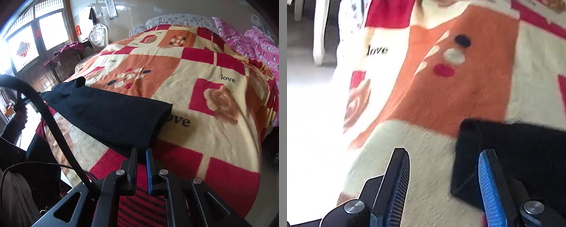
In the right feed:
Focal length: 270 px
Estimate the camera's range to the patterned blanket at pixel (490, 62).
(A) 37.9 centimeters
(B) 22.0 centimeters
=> (A)
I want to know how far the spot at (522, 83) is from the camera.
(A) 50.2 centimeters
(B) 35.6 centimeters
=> (B)
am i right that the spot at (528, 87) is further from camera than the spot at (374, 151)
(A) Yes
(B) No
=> (A)
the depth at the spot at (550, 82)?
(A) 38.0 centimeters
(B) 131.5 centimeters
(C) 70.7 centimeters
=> (A)
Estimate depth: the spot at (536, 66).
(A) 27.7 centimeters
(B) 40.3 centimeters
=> (B)
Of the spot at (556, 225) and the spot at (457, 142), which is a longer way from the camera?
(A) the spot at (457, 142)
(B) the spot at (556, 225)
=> (A)
